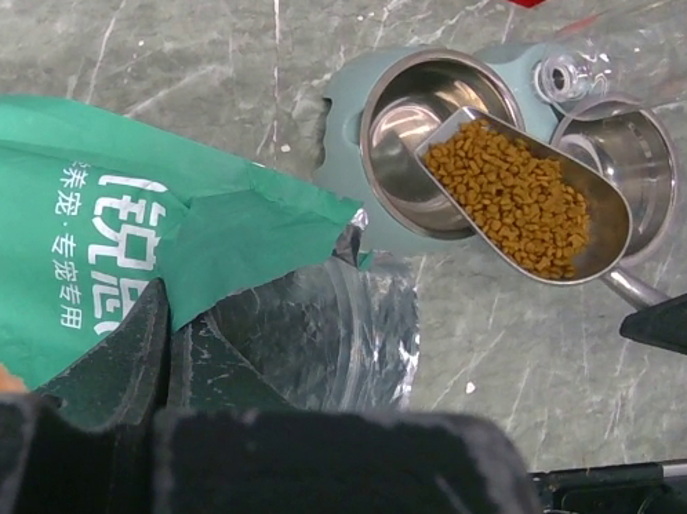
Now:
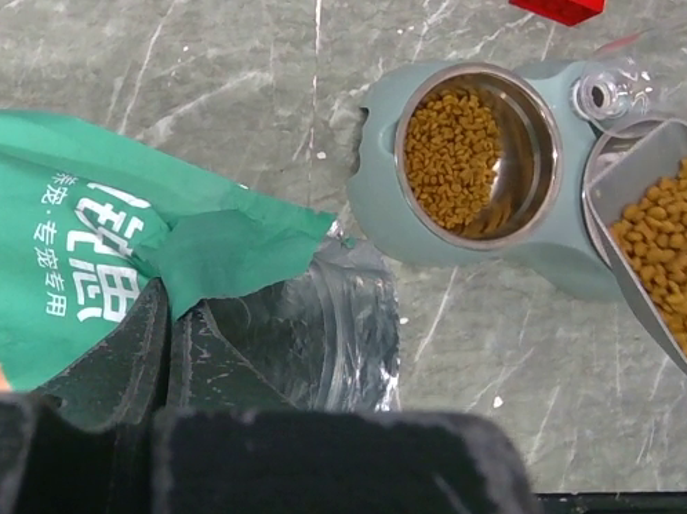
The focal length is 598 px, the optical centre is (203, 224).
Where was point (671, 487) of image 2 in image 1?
[637, 458]
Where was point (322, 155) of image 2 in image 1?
[286, 147]
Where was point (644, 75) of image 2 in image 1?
[603, 56]
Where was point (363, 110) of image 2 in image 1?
[326, 101]
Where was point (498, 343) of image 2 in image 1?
[469, 329]
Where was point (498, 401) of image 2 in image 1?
[470, 387]
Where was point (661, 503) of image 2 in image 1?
[628, 475]
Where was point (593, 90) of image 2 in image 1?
[554, 73]
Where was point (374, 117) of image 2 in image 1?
[337, 107]
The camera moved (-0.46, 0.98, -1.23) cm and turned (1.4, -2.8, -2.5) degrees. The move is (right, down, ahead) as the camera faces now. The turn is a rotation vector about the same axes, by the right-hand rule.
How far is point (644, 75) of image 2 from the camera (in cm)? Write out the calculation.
In image 1: (603, 56)
Lens distortion: small
With the camera's turn undone = (603, 56) rotated by (-1.4, 2.8, 2.5) degrees = (651, 85)
Disparity in y = 85 − 75 = 10 px
Pixels from centre = 85 − 224 = -139 px
Depth = (focal length × move down − pixels from centre × move ahead) ÷ disparity = (598 × 0.98 − (-139) × (-1.23)) ÷ 10 = (586.04 − 170.97) ÷ 10 = 415.07 ÷ 10 = 41.5 cm
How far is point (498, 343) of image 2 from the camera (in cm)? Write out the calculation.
In image 1: (469, 329)
Lens distortion: small
With the camera's turn undone = (469, 329) rotated by (-1.4, 2.8, 2.5) degrees = (501, 359)
Disparity in y = 359 − 343 = 16 px
Pixels from centre = 359 − 224 = 135 px
Depth = (focal length × move down − pixels from centre × move ahead) ÷ disparity = (598 × 0.98 − 135 × (-1.23)) ÷ 16 = (586.04 − (-166.05)) ÷ 16 = 752.09 ÷ 16 = 47.0 cm
